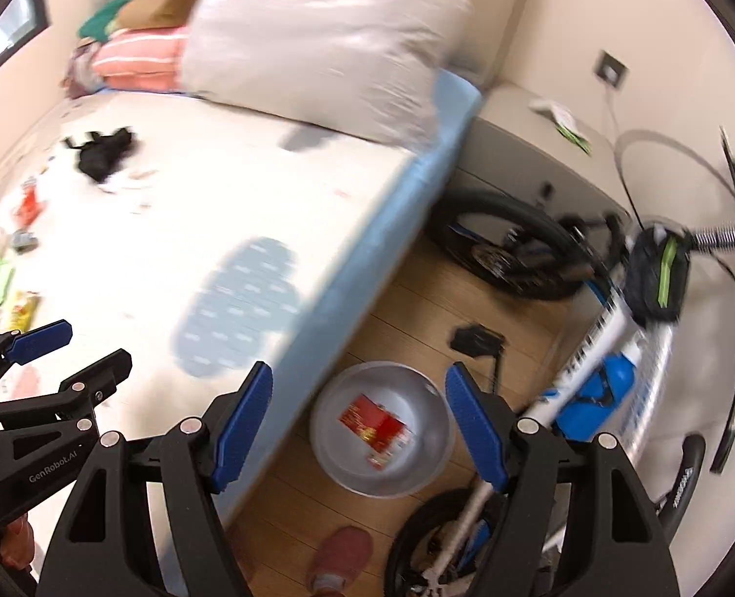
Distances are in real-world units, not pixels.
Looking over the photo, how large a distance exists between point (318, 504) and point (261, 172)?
2.312 ft

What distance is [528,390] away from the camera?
0.749 metres

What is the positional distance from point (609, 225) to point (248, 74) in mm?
665

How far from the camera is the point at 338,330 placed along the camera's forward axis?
0.390 metres

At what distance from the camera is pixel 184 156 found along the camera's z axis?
0.363 meters

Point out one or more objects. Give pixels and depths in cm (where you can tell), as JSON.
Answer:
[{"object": "bicycle", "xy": [603, 367], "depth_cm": 33.3}, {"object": "round grey bin", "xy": [384, 428], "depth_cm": 64.9}, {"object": "pink slipper", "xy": [340, 562]}]

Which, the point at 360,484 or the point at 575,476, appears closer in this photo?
the point at 575,476

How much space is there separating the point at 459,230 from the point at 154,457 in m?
0.760

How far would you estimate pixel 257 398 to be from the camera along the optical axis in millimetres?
102

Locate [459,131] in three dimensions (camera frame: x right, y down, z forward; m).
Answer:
(0.186, -0.329, 0.509)

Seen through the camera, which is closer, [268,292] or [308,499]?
[268,292]

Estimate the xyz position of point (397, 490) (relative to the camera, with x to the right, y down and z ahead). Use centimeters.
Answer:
(5.2, 31.6, 41.9)

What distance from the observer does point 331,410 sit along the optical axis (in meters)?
0.659

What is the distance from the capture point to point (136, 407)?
0.692 feet

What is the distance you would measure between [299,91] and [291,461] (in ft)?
2.470

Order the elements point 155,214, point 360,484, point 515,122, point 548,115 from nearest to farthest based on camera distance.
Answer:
1. point 155,214
2. point 360,484
3. point 515,122
4. point 548,115

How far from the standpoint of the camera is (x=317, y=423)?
43.2cm

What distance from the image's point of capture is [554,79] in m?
0.574
